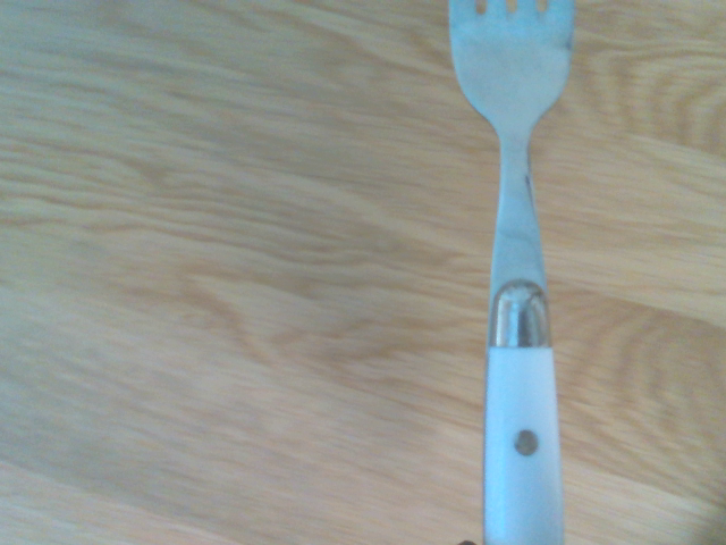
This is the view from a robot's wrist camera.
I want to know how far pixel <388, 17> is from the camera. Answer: around 22.1 cm
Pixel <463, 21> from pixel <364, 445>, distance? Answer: around 13.0 cm
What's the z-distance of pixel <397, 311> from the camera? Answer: around 21.1 cm
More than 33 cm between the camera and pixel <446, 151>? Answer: no
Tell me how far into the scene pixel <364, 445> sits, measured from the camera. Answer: around 20.7 cm
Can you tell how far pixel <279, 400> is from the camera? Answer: around 21.1 cm
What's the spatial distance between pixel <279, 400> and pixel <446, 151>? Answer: around 9.3 cm
